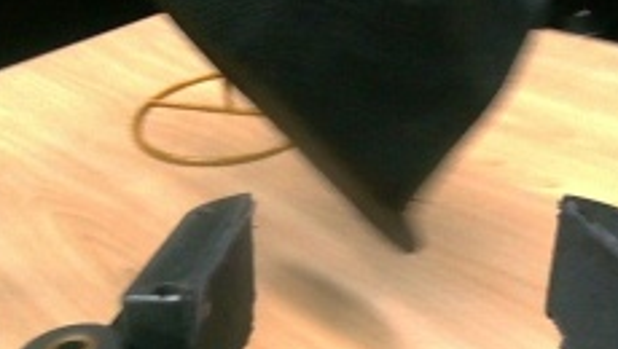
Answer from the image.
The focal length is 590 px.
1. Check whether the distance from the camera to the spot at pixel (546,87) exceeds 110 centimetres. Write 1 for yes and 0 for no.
0
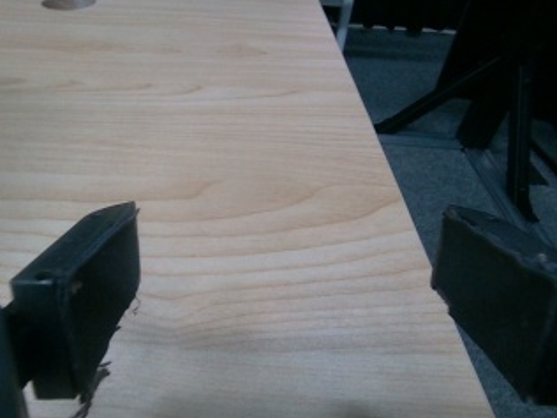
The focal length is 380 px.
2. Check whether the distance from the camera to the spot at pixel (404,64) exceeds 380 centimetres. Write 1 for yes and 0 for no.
0
